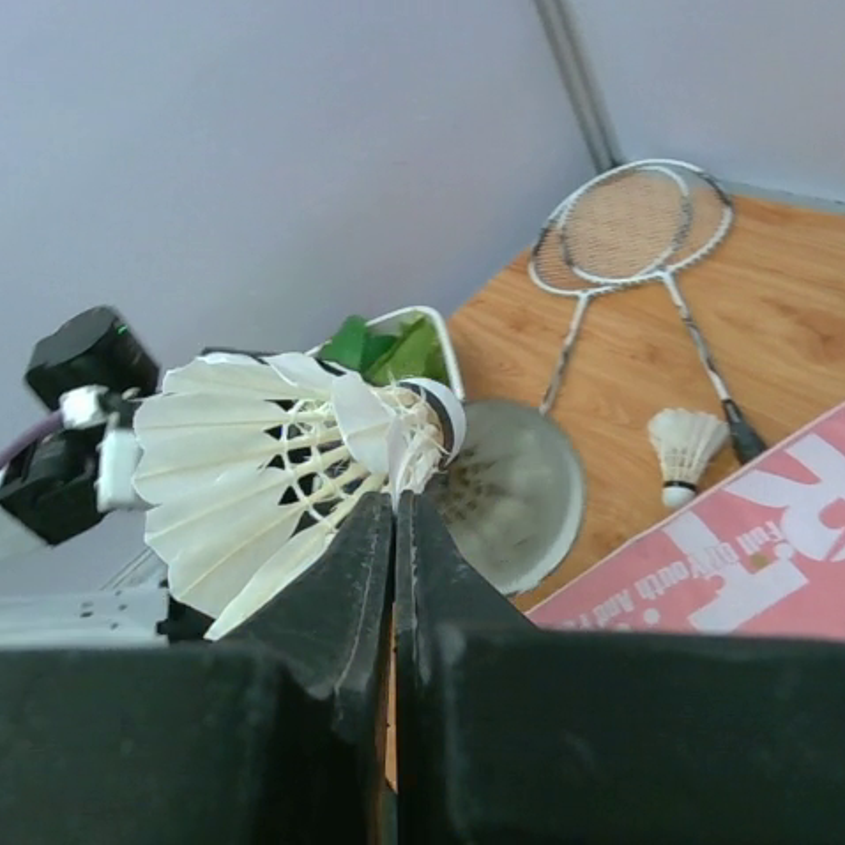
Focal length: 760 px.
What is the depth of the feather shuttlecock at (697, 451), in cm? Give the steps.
Physical size ≈ 5.3 cm
Edge pixels: (660, 460), (722, 446)
Apparent size = √((722 - 660)² + (460 - 446)²) = 64 px
Depth = focal length · physical size / apparent size = 760 · 5.3 / 64 = 62.9 cm
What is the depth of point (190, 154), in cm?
80.4
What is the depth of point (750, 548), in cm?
55.8
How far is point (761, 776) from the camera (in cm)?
3.0
